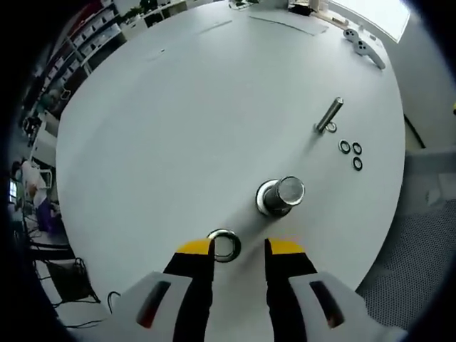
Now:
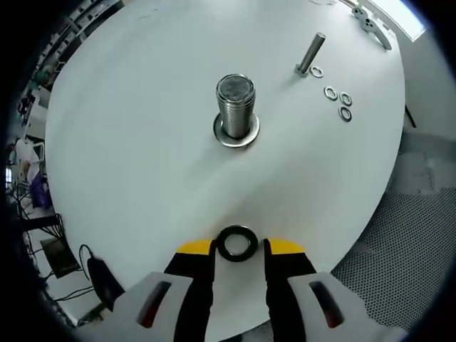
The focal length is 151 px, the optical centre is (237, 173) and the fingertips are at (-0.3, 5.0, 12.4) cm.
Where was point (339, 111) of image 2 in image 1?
[352, 162]
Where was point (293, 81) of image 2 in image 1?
[313, 141]
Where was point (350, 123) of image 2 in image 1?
[362, 171]
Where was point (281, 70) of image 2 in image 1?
[300, 132]
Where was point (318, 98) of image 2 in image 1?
[334, 153]
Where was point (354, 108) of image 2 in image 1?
[363, 155]
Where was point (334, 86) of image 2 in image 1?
[346, 138]
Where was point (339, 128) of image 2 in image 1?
[352, 178]
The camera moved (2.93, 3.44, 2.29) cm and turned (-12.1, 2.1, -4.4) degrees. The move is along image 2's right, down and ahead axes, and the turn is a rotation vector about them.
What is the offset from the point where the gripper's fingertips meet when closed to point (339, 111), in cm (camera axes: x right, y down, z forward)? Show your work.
Match in image 1: (352, 162)
Lens distortion: too large to triangulate
Estimated depth ≈ 13.0 cm
Right of the camera ≈ 11.4 cm
Down from the camera ≈ -6.9 cm
Offset = (right, down, depth) − fingertips = (11.4, -6.9, 13.0) − (-0.3, 5.0, 12.4) = (11.7, -11.9, 0.6) cm
Would closing now pinch that exact spot? no
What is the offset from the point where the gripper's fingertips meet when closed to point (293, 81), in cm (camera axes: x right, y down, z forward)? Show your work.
Match in image 1: (313, 141)
Lens distortion: too large to triangulate
Estimated depth ≈ 13.3 cm
Right of the camera ≈ 6.1 cm
Down from the camera ≈ -9.9 cm
Offset = (right, down, depth) − fingertips = (6.1, -9.9, 13.3) − (-0.3, 5.0, 12.4) = (6.4, -14.9, 0.9) cm
Would closing now pinch that exact spot? no
